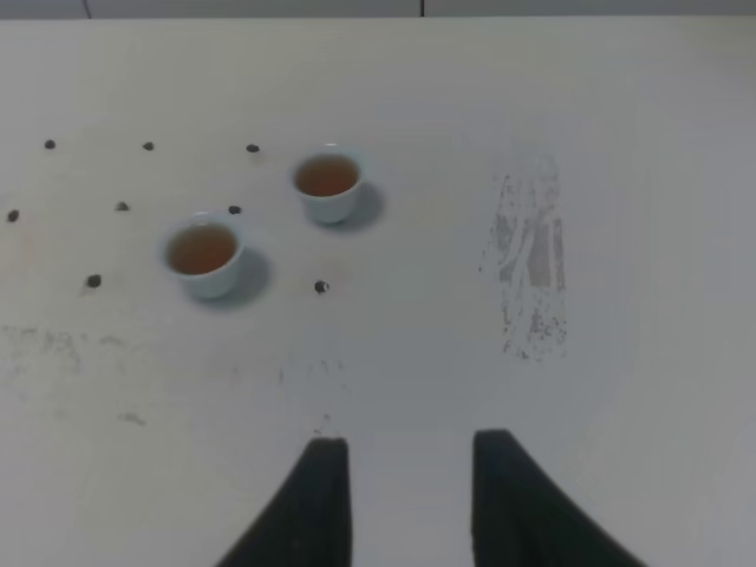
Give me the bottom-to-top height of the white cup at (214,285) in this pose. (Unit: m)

about 0.032 m

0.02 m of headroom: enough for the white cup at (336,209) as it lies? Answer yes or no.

no

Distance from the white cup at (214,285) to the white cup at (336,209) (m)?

about 0.100 m

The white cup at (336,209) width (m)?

about 0.050 m

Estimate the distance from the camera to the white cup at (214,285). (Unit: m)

about 0.456 m

